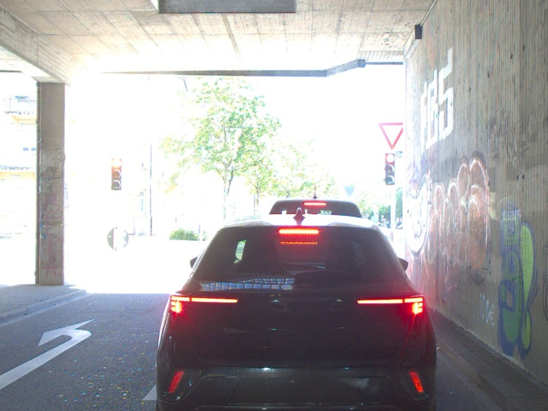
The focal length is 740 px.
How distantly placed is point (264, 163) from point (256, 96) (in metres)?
7.75

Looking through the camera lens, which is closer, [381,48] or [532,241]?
[532,241]

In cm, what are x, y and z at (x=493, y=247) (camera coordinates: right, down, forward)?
(257, 47, 848)

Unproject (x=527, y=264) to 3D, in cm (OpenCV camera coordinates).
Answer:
(250, 56, 712)

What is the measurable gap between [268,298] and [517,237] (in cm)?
416

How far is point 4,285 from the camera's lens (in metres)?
16.7

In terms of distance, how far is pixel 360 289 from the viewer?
4.27m

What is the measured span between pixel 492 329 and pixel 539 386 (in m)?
2.18

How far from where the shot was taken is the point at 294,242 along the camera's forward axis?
4779mm

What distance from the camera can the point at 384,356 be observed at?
419 centimetres

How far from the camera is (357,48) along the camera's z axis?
1536 centimetres

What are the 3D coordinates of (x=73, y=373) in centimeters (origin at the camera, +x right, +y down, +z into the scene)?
(-198, 158, 747)

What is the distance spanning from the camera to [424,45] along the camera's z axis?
528 inches

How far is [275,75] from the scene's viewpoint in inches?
697

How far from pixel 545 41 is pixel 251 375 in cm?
419

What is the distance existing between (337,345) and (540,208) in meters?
3.39

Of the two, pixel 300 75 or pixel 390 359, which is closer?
pixel 390 359

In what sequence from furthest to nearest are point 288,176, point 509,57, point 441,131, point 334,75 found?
point 288,176 → point 334,75 → point 441,131 → point 509,57

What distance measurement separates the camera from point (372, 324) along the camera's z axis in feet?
14.4

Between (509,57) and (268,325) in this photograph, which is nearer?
(268,325)

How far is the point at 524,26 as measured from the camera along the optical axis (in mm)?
7269

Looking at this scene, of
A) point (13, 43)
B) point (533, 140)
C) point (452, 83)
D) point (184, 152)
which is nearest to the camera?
point (533, 140)

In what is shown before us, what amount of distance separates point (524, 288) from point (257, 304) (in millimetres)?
3898
